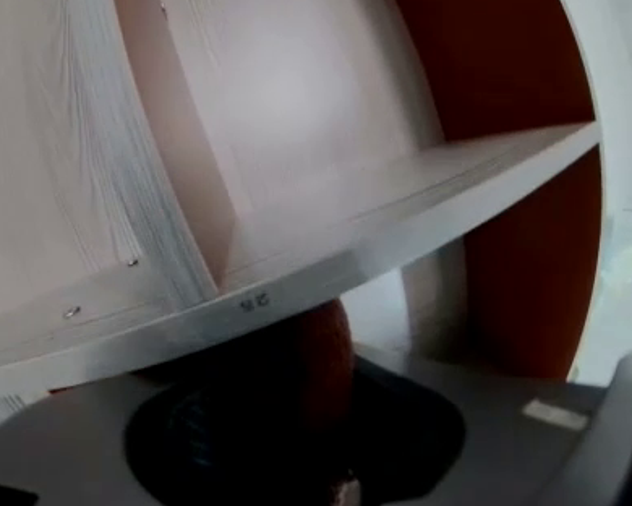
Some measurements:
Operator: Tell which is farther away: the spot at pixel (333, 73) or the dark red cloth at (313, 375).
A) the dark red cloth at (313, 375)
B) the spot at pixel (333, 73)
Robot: B
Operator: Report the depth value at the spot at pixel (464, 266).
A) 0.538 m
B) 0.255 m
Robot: B
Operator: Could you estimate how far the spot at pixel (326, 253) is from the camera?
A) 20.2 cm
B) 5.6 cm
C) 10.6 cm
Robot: B
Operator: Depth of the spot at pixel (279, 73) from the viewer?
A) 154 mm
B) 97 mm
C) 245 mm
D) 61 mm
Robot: A
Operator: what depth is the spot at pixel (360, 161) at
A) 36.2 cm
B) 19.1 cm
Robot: B
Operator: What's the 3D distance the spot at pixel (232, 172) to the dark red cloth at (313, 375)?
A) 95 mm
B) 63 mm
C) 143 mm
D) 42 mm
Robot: C
